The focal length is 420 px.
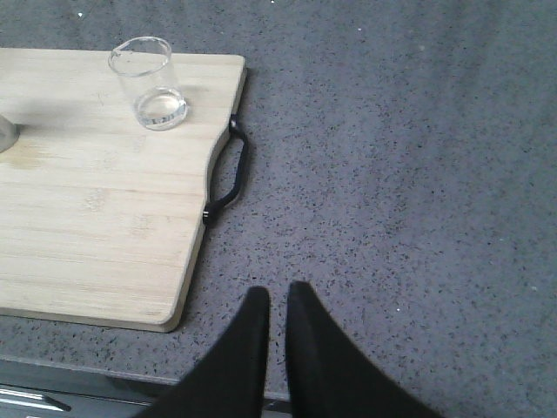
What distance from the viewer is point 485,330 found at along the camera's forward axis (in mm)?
271

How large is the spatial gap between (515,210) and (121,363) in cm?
29.7

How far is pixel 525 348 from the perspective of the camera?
10.38 inches

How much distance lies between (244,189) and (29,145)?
19.0 centimetres

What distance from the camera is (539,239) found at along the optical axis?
1.012 ft

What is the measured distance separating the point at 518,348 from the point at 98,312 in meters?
0.262

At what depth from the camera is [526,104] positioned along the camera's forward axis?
391 millimetres

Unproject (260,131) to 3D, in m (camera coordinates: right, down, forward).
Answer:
(-0.019, -0.063, 0.389)

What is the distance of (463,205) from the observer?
329mm

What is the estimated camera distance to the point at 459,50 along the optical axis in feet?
1.459

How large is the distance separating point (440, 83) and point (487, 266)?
0.198 meters

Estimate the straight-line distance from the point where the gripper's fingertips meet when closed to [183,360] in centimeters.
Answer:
17.5

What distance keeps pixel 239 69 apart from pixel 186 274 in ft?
0.719

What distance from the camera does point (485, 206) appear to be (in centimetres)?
32.7

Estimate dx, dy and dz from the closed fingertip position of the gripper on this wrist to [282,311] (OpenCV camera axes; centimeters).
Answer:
(0.0, 4.3, 16.8)

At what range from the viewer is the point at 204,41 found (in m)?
0.479

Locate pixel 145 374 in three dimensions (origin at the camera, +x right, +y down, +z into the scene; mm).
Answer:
(-84, 107, 264)

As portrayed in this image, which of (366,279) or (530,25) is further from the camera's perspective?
(530,25)

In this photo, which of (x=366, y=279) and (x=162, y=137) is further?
(x=162, y=137)

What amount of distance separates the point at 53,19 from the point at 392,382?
1.945 ft

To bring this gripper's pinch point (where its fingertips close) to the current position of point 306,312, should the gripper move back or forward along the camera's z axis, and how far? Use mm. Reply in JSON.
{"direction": "back", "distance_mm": 20}

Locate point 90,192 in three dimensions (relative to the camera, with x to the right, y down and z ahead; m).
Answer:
(-0.148, -0.006, 0.332)

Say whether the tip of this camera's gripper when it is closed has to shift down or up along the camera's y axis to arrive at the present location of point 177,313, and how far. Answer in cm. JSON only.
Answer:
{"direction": "down", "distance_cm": 4.1}

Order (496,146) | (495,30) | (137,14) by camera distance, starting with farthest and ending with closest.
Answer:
(137,14) > (495,30) > (496,146)

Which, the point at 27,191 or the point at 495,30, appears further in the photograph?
the point at 495,30

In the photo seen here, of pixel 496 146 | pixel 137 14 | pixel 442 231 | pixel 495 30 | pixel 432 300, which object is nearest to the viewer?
pixel 432 300

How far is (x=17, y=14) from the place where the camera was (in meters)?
0.534
